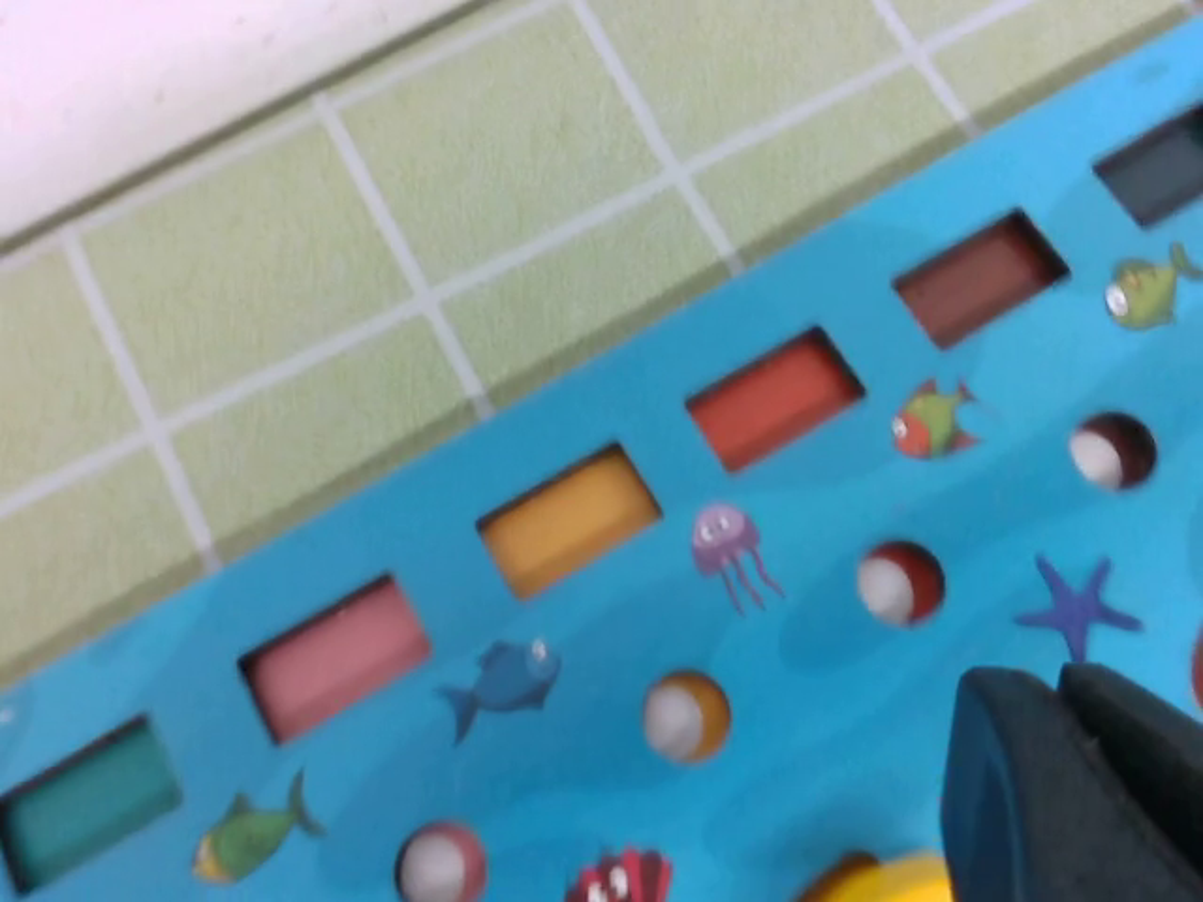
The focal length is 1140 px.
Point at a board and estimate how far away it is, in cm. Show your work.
Position in the image: (636, 647)
Opposite edges: (557, 382), (830, 867)
Span in the image = sqrt((830 - 557)^2 + (867 - 382)^2) = 557 px
Real span ≈ 8.1 cm
Distance = focal length * real span / span in the image = 1140 * 8.1 / 557 = 16.6 cm
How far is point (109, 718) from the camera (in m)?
0.164
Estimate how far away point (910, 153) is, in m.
0.200
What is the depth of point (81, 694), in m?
0.165
